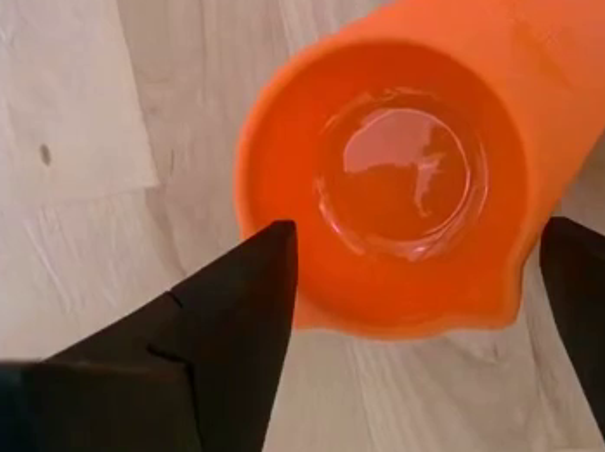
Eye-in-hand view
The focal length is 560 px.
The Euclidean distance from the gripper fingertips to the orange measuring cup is 29 millimetres.
